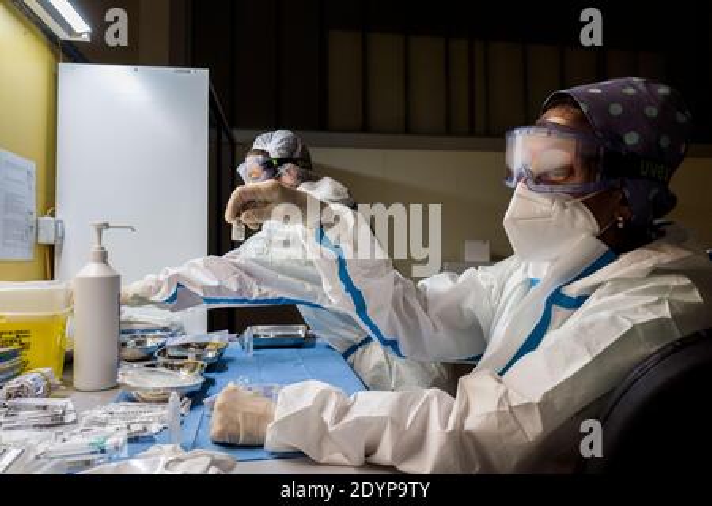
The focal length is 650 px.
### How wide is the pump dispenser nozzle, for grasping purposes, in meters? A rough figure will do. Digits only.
0.06

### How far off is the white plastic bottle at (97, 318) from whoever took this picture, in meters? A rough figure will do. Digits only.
0.95

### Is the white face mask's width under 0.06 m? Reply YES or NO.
NO.

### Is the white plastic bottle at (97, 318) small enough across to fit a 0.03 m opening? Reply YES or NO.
NO.

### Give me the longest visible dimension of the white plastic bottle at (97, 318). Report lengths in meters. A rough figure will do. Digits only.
0.25

